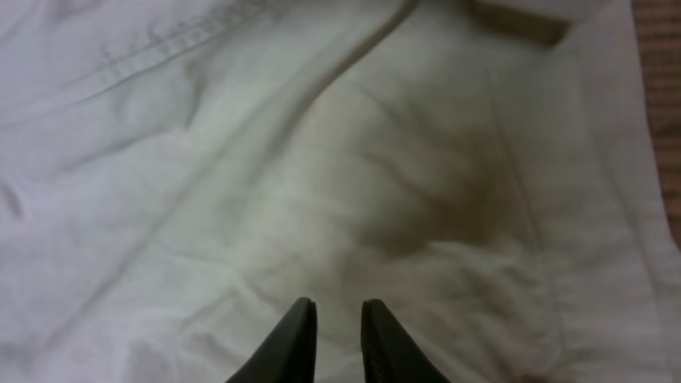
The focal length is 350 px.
The remaining forward travel before the fingers are even with the cloth at (344, 152) is seventy-two millimetres.
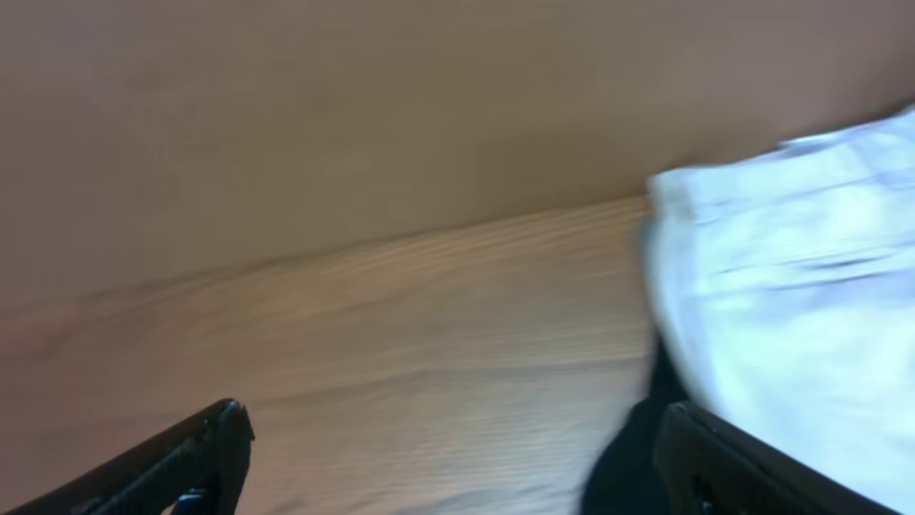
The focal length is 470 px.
The remaining forward travel before the fingers are even with the black garment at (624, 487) is one hundred fifty-one millimetres.
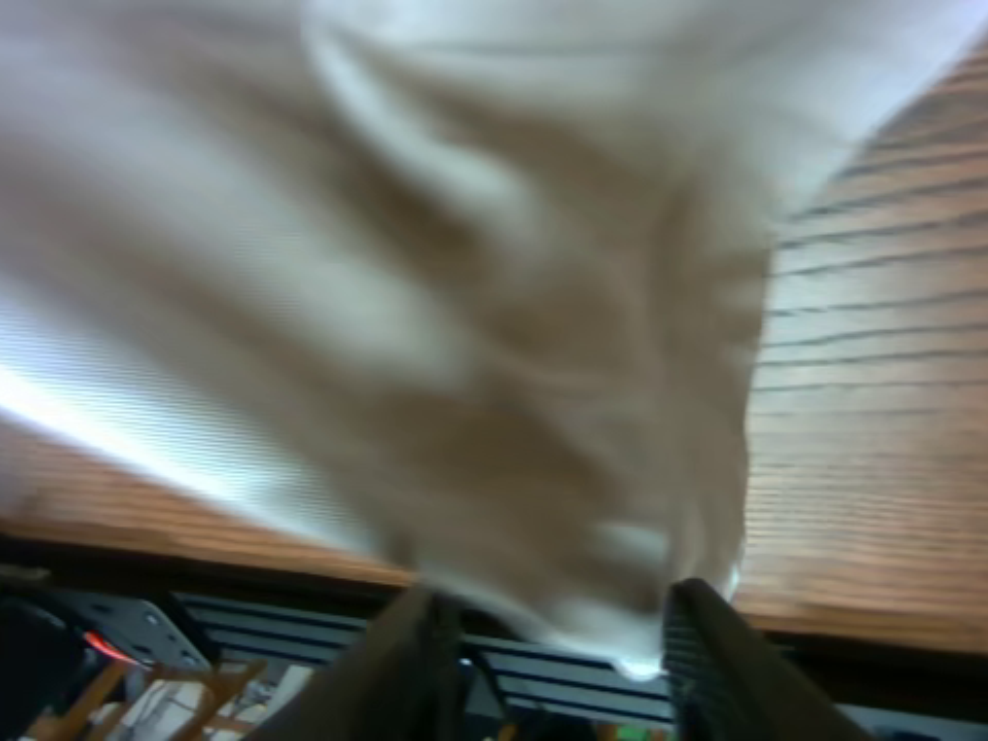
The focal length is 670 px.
The remaining forward travel before the fingers are even with the cloth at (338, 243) is one hundred twelve millimetres.
